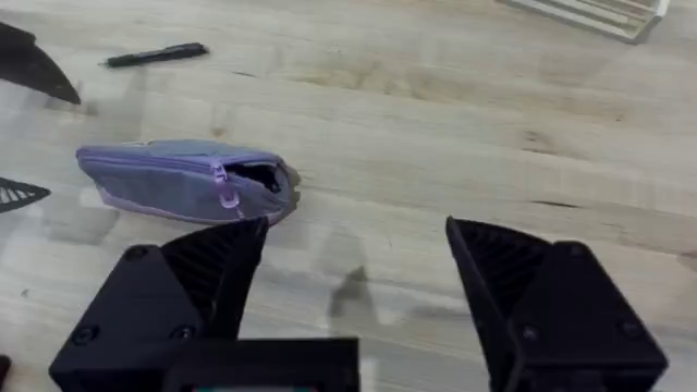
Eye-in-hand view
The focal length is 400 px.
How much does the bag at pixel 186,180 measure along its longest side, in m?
about 0.219 m

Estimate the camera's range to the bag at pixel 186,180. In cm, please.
about 38.4 cm

